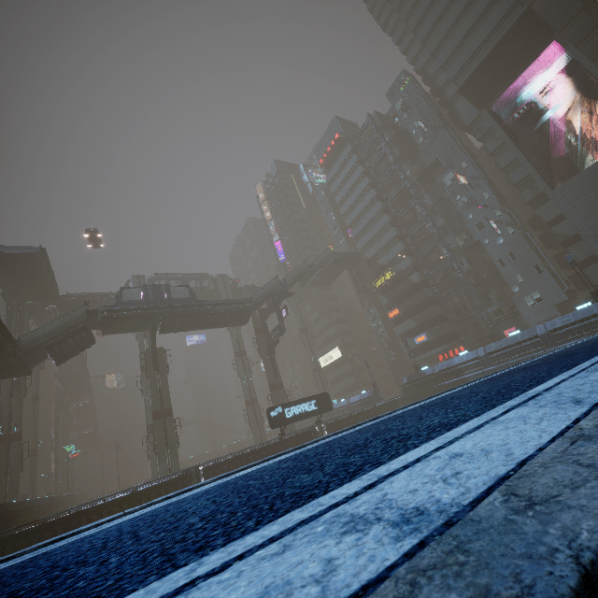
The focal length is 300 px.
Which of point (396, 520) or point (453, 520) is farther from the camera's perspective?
point (396, 520)

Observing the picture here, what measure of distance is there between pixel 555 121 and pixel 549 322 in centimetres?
4275

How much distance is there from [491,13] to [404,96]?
16612 millimetres

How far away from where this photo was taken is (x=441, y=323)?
147 feet

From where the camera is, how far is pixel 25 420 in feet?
232

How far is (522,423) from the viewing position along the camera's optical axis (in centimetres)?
150

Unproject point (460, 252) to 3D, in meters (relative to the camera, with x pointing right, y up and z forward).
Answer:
(24.12, 6.92, 44.75)

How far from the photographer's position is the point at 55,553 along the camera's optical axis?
239cm

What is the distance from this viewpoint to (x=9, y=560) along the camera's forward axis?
313cm

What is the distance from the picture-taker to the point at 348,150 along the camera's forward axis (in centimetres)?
5919

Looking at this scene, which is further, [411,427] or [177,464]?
[177,464]

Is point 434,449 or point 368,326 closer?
point 434,449

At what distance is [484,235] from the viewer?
137 ft

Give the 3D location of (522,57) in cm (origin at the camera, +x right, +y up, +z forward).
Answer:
(2631, 2840, 3516)

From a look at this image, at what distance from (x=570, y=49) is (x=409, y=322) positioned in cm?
3685

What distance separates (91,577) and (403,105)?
64.2 meters

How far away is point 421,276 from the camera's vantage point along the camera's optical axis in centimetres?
4788

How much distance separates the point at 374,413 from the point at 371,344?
34.3 m

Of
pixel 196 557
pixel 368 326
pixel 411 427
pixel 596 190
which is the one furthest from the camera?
pixel 368 326

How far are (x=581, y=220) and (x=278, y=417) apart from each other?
38209mm

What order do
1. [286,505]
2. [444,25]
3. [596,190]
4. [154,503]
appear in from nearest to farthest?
[286,505] → [154,503] → [596,190] → [444,25]

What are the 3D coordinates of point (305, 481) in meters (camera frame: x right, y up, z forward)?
(0.04, -1.15, 1.88)

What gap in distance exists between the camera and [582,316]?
2458 centimetres
